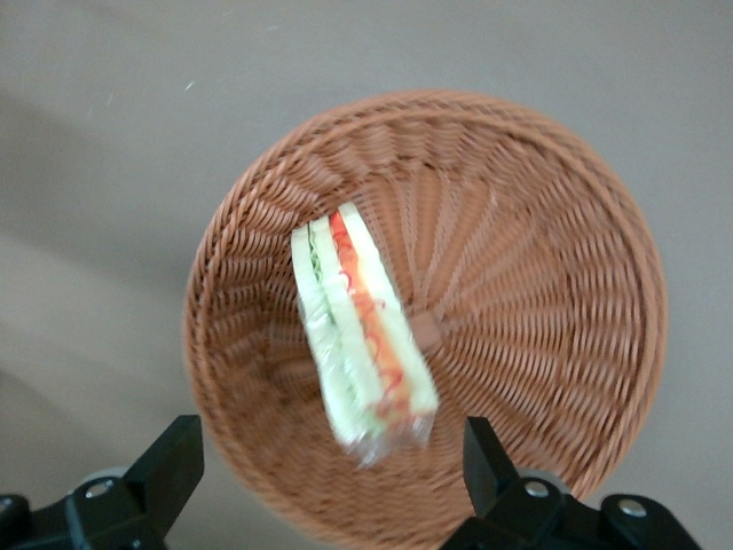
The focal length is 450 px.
(1) Along the direction of approach, how far does the basket at <515, 243> lie ahead of the tips?
Solution: 15.0 centimeters.
(2) left/right + up/down from the gripper axis to the basket at <515, 243>
Solution: 11.3 centimeters to the right / 5.4 centimeters up.
